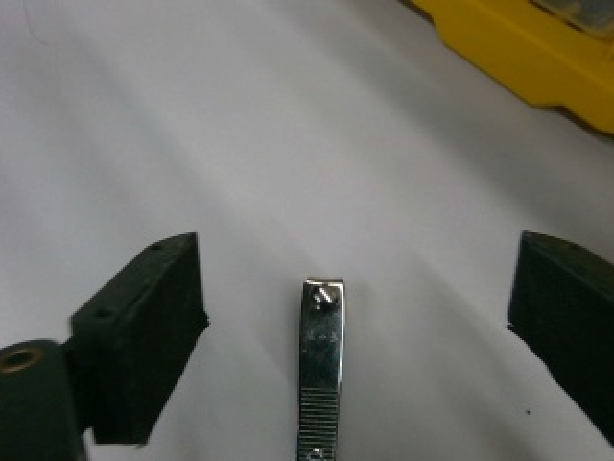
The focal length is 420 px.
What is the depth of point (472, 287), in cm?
12.5
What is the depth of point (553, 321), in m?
0.080
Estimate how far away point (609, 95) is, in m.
0.135
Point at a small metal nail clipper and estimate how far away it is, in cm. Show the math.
Pixel: (321, 363)
Endpoints: (299, 369), (339, 370)
Size in the image = sqrt((339 - 299)^2 + (370 - 369)^2) = 40 px
Real size ≈ 1.0 cm
Depth = focal length * real size / size in the image = 420 * 1.0 / 40 = 10.5 cm
